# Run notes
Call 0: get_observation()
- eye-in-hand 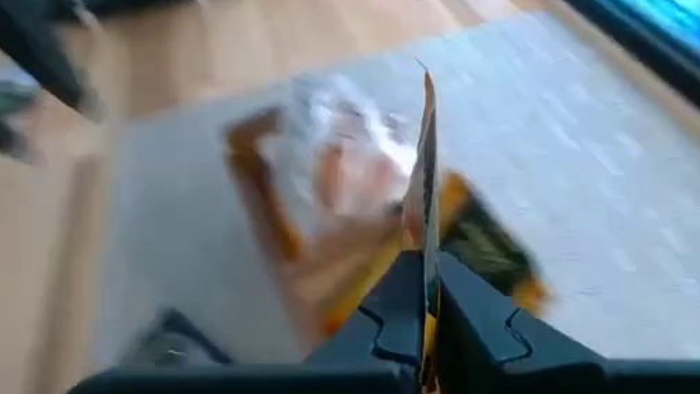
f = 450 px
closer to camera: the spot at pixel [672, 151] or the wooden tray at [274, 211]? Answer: The wooden tray at [274, 211], it seems.
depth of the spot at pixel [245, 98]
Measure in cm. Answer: 34.8 cm.
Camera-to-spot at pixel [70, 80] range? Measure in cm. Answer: The depth is 17.0 cm.
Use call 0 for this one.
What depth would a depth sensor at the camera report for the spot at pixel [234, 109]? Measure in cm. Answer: Roughly 34.2 cm.
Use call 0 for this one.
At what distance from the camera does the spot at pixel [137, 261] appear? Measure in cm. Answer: About 26.6 cm.
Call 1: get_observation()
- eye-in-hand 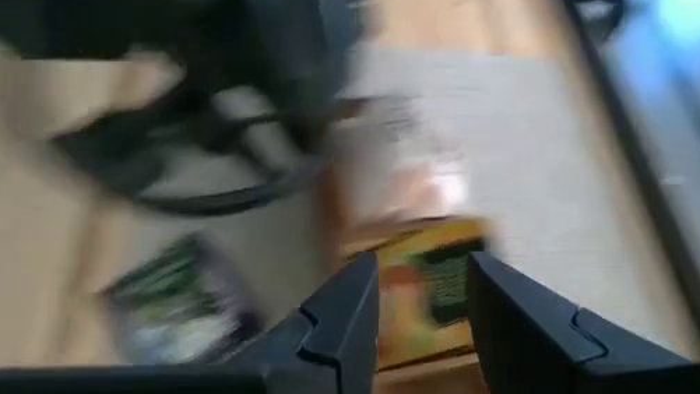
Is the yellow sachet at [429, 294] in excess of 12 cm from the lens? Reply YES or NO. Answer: YES.
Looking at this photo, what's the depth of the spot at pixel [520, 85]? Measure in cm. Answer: Looks like 39.8 cm.
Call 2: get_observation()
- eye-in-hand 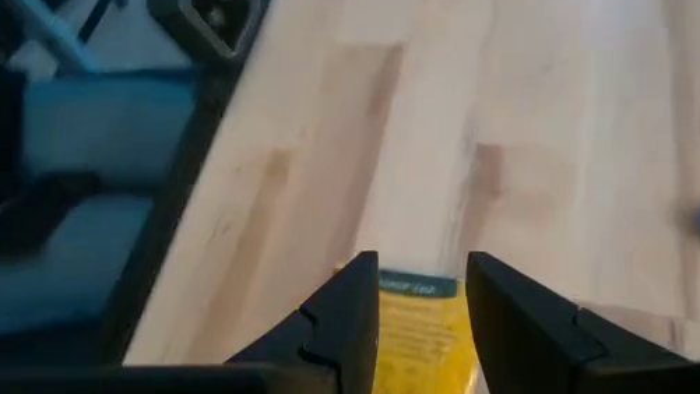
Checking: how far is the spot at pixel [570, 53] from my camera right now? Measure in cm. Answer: 20.5 cm, roughly.
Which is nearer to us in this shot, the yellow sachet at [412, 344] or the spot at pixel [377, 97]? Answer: The nearer one is the yellow sachet at [412, 344].
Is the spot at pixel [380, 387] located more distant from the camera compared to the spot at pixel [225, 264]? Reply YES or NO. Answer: NO.
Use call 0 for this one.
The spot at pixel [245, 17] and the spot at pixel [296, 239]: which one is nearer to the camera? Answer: That's the spot at pixel [296, 239].
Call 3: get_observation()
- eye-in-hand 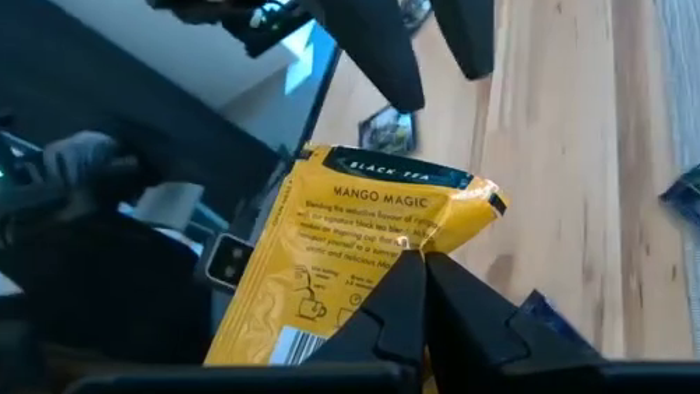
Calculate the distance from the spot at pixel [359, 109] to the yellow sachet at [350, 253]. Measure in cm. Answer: About 35.2 cm.
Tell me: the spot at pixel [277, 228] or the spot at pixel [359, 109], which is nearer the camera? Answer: Looks like the spot at pixel [277, 228].
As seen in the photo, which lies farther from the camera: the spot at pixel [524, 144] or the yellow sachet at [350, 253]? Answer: The spot at pixel [524, 144] is more distant.
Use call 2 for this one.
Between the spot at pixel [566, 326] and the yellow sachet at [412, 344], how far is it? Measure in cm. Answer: About 11.1 cm apart.
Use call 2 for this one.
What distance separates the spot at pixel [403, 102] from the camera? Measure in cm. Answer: Maybe 22.4 cm.
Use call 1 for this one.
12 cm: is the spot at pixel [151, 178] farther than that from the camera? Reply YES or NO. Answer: YES.
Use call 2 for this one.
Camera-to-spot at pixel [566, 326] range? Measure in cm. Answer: About 6.8 cm from the camera.
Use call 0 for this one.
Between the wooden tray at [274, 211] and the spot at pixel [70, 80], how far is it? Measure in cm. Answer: Best guess: 9.1 cm.
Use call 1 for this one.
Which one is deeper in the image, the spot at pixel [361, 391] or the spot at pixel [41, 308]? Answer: The spot at pixel [41, 308] is the farther one.
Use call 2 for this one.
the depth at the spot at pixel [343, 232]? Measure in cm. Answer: Close to 20.6 cm.
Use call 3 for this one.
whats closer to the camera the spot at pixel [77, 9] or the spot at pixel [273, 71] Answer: Closer: the spot at pixel [77, 9]
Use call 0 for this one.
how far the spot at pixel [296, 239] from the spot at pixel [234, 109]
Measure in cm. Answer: 17.4 cm or so.
